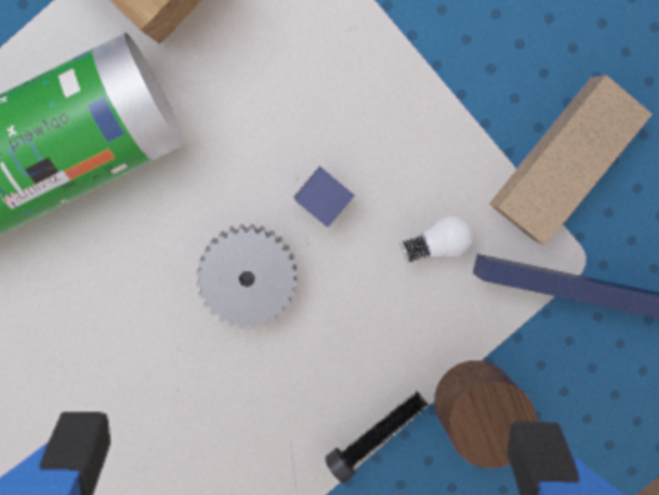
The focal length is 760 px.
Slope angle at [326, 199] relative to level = 0 degrees
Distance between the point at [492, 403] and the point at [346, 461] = 77 millimetres
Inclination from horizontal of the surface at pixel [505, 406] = 0 degrees
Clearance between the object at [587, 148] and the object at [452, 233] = 16 millimetres
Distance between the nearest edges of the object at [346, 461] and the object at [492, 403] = 4 millimetres
